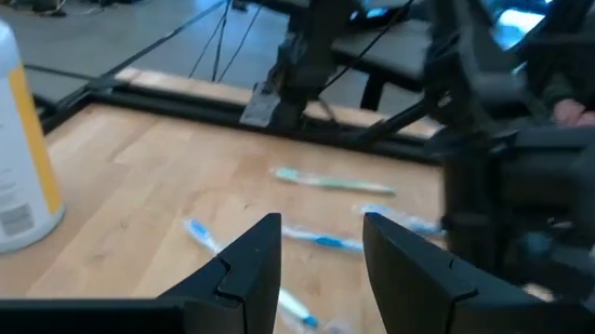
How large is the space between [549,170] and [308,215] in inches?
11.64

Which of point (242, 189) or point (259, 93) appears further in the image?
point (259, 93)

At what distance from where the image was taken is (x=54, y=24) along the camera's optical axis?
10.702 feet

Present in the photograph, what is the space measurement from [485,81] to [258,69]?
9.599 ft

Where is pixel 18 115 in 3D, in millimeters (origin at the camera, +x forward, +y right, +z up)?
(304, -250, 47)

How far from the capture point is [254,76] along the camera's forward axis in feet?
9.59

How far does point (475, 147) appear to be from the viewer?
264 millimetres

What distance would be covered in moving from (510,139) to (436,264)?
21.8 centimetres

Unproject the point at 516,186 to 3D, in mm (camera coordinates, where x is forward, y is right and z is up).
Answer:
(242, 150, -13)

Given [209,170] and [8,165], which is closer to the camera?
[8,165]

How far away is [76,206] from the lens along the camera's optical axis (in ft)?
1.37

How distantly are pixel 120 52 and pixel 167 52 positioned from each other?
38.2cm

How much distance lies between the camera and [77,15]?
3.56 metres

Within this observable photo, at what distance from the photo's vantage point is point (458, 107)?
0.902 feet

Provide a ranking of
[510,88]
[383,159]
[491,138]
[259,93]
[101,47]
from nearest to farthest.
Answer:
1. [491,138]
2. [510,88]
3. [383,159]
4. [259,93]
5. [101,47]

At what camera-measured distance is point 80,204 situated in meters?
0.42

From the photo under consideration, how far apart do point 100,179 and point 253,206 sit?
0.21 meters

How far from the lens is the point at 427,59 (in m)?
0.30

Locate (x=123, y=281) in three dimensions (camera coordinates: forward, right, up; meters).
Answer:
(0.350, -0.176, -0.116)

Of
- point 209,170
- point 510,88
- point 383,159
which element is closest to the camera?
point 510,88

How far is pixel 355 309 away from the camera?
36.8cm

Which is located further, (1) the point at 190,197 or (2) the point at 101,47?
(2) the point at 101,47

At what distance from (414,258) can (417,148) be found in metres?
0.60
